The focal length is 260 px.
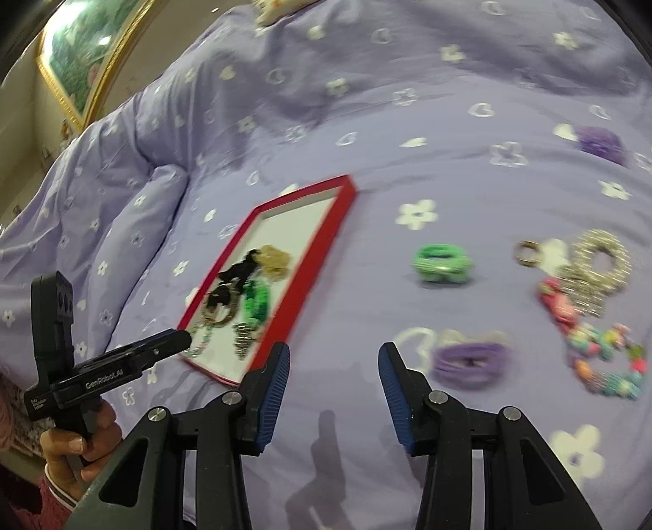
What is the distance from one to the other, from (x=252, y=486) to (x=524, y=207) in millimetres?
328

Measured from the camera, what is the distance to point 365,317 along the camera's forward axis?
0.687 feet

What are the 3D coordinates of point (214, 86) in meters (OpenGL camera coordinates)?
(-0.282, 0.457, -0.501)

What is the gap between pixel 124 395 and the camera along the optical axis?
344mm

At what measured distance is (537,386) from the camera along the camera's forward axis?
10.4 centimetres

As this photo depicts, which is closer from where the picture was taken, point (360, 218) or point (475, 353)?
point (475, 353)

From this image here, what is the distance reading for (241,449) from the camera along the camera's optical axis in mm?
61

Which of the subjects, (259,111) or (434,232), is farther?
(259,111)

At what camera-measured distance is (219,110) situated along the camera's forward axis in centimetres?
54.5

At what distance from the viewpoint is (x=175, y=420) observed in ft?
0.216

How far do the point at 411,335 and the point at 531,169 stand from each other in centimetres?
23.4

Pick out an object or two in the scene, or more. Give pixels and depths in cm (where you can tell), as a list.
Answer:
- purple hair tie [470, 365]
- purple floral bedspread [368, 96]: 43.4 cm
- green hair tie [442, 264]

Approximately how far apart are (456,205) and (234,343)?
0.280 meters

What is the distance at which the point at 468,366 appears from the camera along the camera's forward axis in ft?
0.429

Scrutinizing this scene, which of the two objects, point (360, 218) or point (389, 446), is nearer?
point (389, 446)

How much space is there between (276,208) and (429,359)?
0.359 metres

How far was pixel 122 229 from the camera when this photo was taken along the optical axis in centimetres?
60.7

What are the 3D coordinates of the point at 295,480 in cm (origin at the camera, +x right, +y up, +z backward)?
(-2.1, -13.7, -12.4)
